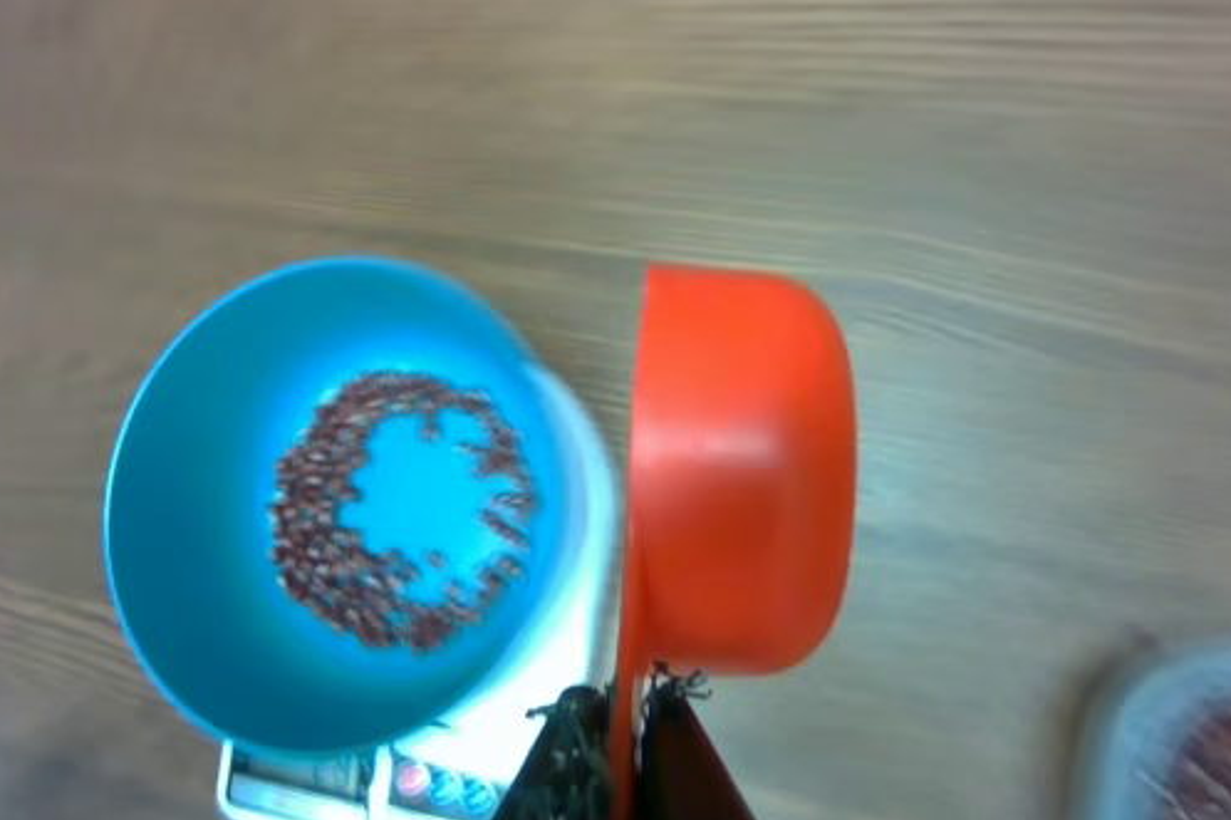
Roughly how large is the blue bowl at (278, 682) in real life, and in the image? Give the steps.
Actual span ≈ 16.3 cm
Opposite edges: (335, 258), (335, 751)
Span in pixels = 751 − 258 = 493 px
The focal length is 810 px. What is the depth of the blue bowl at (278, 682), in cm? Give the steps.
Distance from the camera = focal length × actual span ÷ span in pixels = 810 × 16.3 ÷ 493 = 26.8 cm
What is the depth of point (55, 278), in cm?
41.7
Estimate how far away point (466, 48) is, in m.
0.397
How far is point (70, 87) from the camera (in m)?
0.434
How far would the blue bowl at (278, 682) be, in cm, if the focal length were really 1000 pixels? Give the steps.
Distance from the camera = focal length × actual span ÷ span in pixels = 1000 × 16.3 ÷ 493 = 33.1 cm
